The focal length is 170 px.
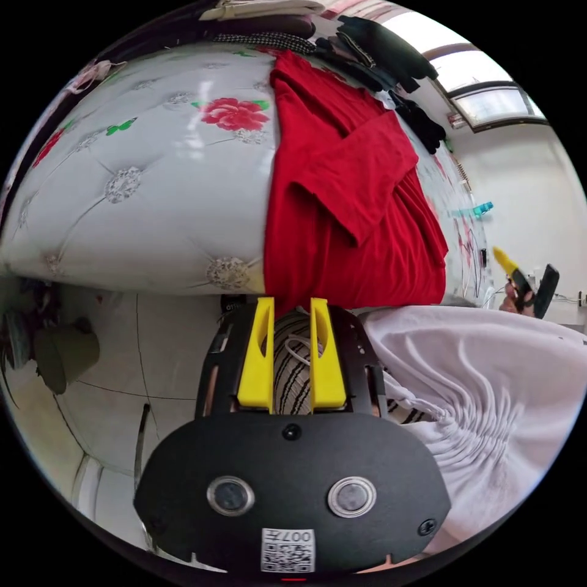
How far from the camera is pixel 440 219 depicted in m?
0.30

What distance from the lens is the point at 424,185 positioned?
27.1 centimetres

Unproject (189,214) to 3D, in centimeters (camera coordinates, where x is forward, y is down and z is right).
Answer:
(9.7, -5.7, -7.1)

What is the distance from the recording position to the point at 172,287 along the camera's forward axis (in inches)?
4.80

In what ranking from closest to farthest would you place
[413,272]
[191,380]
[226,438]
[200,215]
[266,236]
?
1. [226,438]
2. [200,215]
3. [266,236]
4. [413,272]
5. [191,380]

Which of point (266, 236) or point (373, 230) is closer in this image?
point (266, 236)

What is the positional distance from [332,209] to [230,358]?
12.7 cm

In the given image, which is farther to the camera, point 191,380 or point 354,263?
point 191,380

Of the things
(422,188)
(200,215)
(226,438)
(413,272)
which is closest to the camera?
(226,438)

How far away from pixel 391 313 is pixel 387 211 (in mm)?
147

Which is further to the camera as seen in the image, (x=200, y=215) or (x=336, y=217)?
(x=336, y=217)

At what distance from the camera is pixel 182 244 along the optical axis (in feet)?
0.33

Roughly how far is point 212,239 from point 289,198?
0.214 ft

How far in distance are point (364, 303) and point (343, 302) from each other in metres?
0.04

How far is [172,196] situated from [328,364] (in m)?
0.14

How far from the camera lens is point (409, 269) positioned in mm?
202

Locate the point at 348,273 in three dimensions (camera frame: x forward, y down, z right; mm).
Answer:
(164, -25, 52)

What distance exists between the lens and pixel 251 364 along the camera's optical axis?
7.4cm

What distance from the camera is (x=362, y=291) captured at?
0.607 ft

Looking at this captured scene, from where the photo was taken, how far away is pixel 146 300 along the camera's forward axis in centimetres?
66.1

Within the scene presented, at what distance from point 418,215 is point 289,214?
0.22 m

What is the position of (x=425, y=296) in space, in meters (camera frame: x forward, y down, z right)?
(0.252, -0.005, 0.230)

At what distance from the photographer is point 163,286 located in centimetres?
11.9
